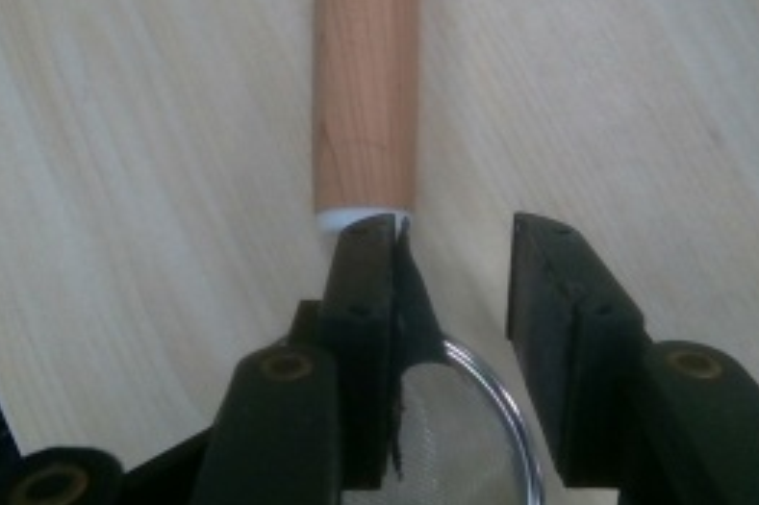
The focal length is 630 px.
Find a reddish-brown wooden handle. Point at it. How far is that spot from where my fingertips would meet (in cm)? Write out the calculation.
Where the fingertips would meet: pixel (446, 270), depth: about 11.2 cm
Reddish-brown wooden handle: pixel (365, 53), depth: about 14.0 cm
Forward = object depth - fingertip depth = 14.0 - 11.2 = 2.8 cm
Right of the fingertips: about -1.6 cm
Down from the fingertips: about -4.6 cm
Distance = sqrt(forward^2 + right^2 + down^2) = sqrt(2.8^2 + (-1.6)^2 + (-4.6)^2) = 5.6 cm
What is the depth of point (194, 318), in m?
0.16
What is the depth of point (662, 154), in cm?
13.9
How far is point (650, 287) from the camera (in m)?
0.14
